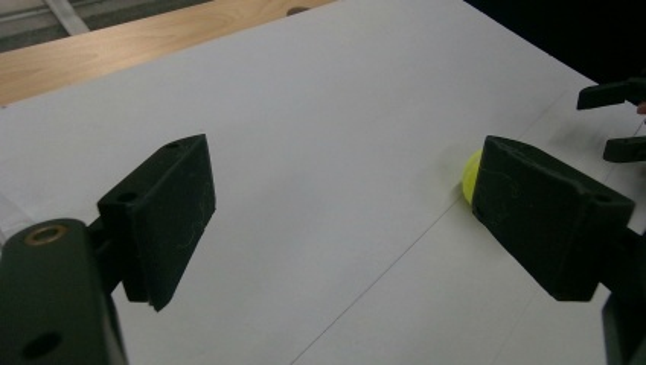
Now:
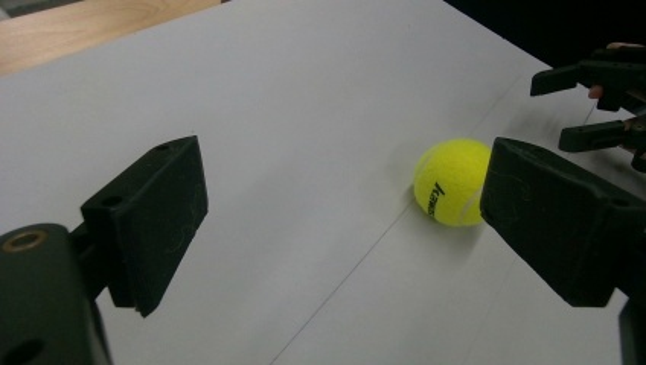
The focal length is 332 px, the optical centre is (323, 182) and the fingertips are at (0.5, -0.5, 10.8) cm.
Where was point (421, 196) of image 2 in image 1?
[469, 192]
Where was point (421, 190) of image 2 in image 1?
[469, 187]
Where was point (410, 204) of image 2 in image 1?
[458, 200]
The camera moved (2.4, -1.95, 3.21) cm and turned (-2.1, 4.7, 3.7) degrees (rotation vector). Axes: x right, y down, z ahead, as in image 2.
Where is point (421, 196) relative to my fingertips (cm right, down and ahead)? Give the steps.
In image 1: (469, 192)
Lens distortion: small
Corrected for the turn = (469, 192) rotated by (2.1, -4.7, -3.7) degrees = (438, 171)
Parallax in y = 171 - 196 = -25 px
Pixels from centre = 171 - 182 = -11 px
Depth = (focal length * move down - pixels from centre * move ahead) / parallax = (332 * (-1.95) - (-11) * 3.21) / (-25) = (-647.4 - (-35.31)) / (-25) = -612.09 / (-25) = 24.5 cm
Right of the camera = (x - centre x) * depth / focal length = (421 - 323) * 24.5 / 332 = 7.2 cm
Down from the camera = (y - centre y) * depth / focal length = (196 - 182) * 24.5 / 332 = 1.0 cm
Offset = (right, down, depth) - fingertips = (7.2, 1.0, 24.5) - (0.5, -0.5, 10.8) = (6.7, 1.5, 13.7) cm
Between the fingers? no
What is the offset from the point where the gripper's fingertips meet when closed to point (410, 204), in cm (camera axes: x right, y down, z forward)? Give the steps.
In image 1: (458, 200)
Lens distortion: small
Corrected for the turn = (458, 200) rotated by (2.1, -4.7, -3.7) degrees = (428, 180)
Parallax in y = 180 - 204 = -24 px
Pixels from centre = 180 - 182 = -2 px
Depth = (focal length * move down - pixels from centre * move ahead) / parallax = (332 * (-1.95) - (-2) * 3.21) / (-24) = (-647.4 - (-6.42)) / (-24) = -640.98 / (-24) = 26.7 cm
Right of the camera = (x - centre x) * depth / focal length = (410 - 323) * 26.7 / 332 = 7.0 cm
Down from the camera = (y - centre y) * depth / focal length = (204 - 182) * 26.7 / 332 = 1.8 cm
Offset = (right, down, depth) - fingertips = (7.0, 1.8, 26.7) - (0.5, -0.5, 10.8) = (6.5, 2.3, 15.9) cm
Between the fingers? no
